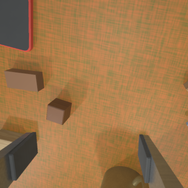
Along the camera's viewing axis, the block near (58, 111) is 10.0 inches out.
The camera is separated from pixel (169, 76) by 8.3 inches.
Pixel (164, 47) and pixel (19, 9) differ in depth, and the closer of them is pixel (164, 47).
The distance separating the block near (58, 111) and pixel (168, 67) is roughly 6.8 inches.
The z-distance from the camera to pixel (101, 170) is 12.5 inches.
